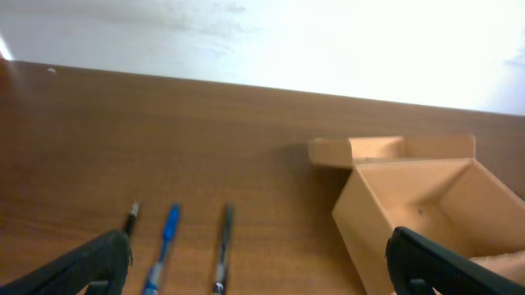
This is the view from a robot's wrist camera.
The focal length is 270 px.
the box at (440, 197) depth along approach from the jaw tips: 27.6 cm
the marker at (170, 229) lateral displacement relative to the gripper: left by 11.7 cm
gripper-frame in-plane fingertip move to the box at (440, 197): right by 28.4 cm, down by 18.5 cm
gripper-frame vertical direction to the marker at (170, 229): down
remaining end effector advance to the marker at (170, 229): 18.5 cm
